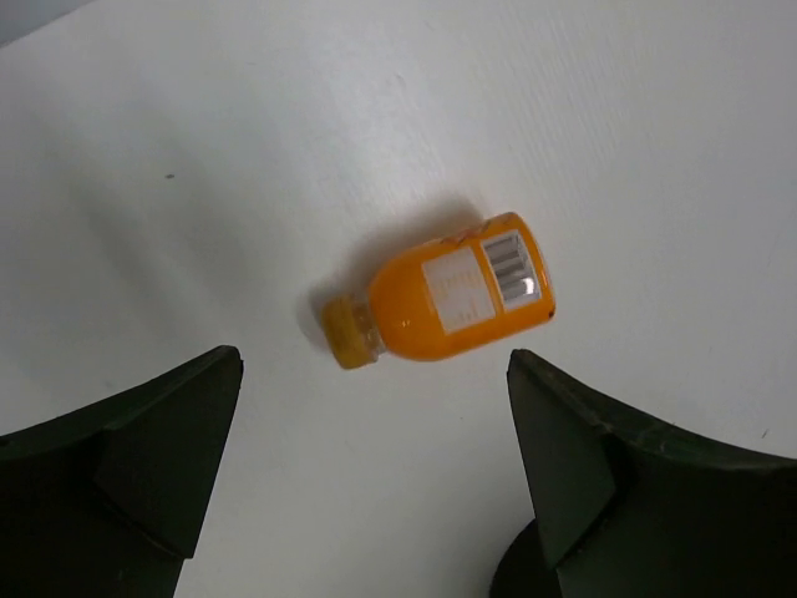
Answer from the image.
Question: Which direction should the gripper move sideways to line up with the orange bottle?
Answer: right

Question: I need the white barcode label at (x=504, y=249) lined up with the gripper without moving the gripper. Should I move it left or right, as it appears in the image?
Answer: left

